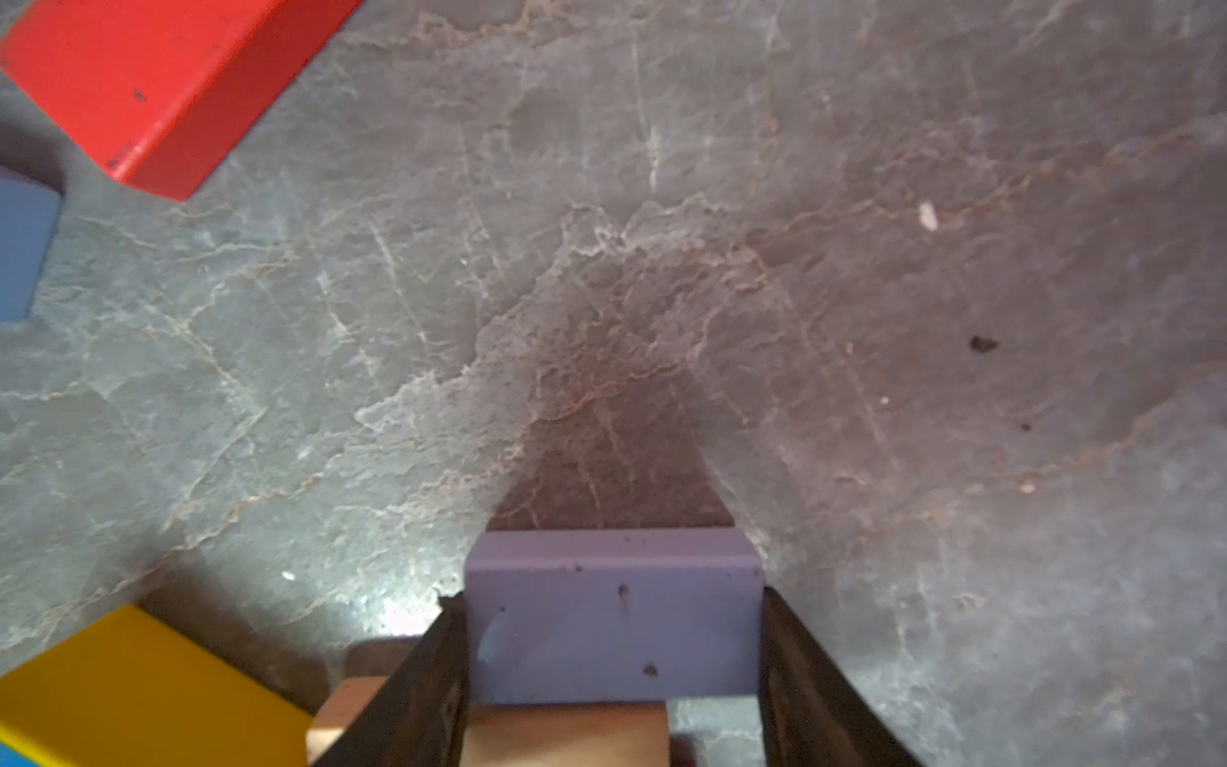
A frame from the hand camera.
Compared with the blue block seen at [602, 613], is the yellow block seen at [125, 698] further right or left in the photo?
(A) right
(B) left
(B)
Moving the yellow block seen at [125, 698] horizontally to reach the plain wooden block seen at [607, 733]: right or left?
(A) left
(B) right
(B)
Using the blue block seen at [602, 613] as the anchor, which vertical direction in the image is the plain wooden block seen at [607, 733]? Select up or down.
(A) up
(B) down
(B)
